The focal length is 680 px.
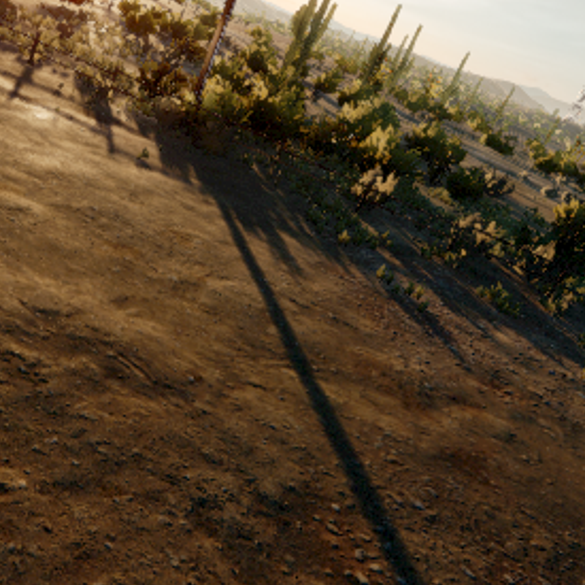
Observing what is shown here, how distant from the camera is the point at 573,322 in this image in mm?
17473

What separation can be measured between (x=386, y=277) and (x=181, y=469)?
28.9 feet

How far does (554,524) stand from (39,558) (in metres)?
5.74

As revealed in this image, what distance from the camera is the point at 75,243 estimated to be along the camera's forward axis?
8742mm

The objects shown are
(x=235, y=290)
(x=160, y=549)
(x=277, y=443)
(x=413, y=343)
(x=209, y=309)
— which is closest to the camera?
(x=160, y=549)

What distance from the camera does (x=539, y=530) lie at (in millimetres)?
7562

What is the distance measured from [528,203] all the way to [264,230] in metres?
28.2

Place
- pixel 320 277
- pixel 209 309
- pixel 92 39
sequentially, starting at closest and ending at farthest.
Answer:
pixel 209 309 → pixel 320 277 → pixel 92 39

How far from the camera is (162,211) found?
11545mm

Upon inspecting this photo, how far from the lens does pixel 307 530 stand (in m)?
5.73

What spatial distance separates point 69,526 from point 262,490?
1.90 m

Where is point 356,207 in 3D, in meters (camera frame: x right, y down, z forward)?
(1.54, -2.28, 19.16)

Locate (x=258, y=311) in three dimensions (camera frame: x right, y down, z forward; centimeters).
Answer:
(-52, 27, 941)

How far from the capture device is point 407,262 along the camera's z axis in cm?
1577

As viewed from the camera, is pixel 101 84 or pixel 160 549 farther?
pixel 101 84

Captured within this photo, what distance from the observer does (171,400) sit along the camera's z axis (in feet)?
21.2

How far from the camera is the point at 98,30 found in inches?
1171

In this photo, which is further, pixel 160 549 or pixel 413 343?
pixel 413 343

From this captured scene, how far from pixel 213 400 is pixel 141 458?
1.44 metres

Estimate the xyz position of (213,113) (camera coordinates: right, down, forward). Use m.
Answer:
(-2.18, -4.73, 18.08)

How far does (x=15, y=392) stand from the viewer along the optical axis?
17.9ft

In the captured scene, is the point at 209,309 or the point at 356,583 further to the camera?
the point at 209,309

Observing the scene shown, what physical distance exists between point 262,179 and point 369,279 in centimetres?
540
